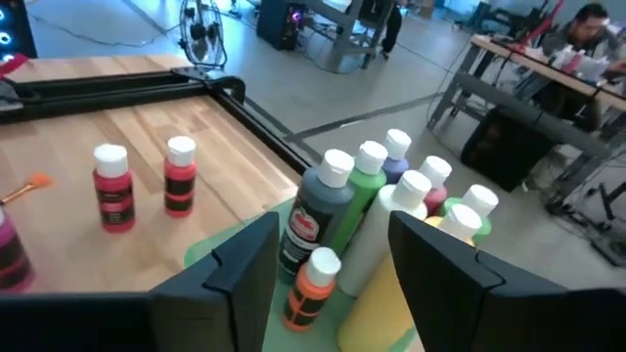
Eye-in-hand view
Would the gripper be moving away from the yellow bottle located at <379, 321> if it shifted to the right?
Nope.
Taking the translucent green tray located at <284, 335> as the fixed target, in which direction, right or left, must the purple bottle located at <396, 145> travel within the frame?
Left.
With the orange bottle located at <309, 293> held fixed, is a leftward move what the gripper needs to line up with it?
Yep.
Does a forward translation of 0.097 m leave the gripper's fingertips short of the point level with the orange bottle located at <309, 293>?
Yep.
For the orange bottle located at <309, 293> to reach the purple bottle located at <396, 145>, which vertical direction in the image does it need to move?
Up.
